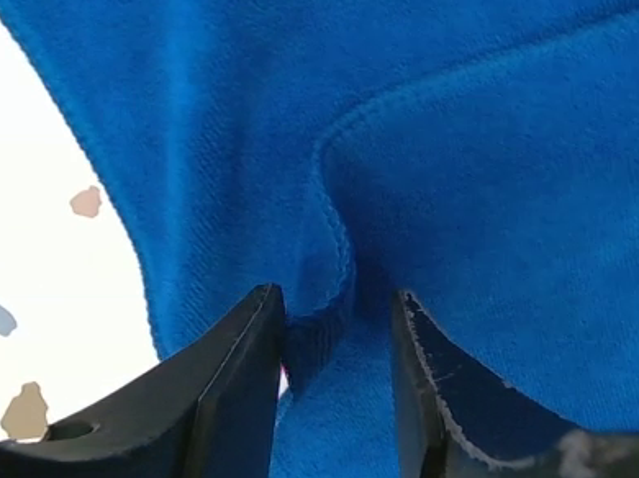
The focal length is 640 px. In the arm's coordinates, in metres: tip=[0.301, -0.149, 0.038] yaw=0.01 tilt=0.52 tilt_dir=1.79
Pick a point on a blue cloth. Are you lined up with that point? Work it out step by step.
Blue cloth: pixel (520, 59)
Where the gripper would land: (342, 274)
Gap right in the picture ≈ 0.040 m
Gap up in the picture ≈ 0.055 m
Picture right, in the arm's axes = (cos(yaw), sin(yaw)) = (cos(0.01), sin(0.01)) = (1.000, 0.010)
Picture up, in the arm's axes = (-sin(yaw), cos(yaw)) = (-0.010, 1.000)
Move = gap right × picture right + gap up × picture up = 0.040 × (1.000, 0.010) + 0.055 × (-0.010, 1.000) = (0.039, 0.055) m
Target = tip + move = (0.301, -0.149) + (0.039, 0.055) = (0.340, -0.094) m
Length of the move = √(0.039² + 0.055²) = 0.067 m
Lined up (within 0.02 m)? 0.067 ≥ 0.02, so no
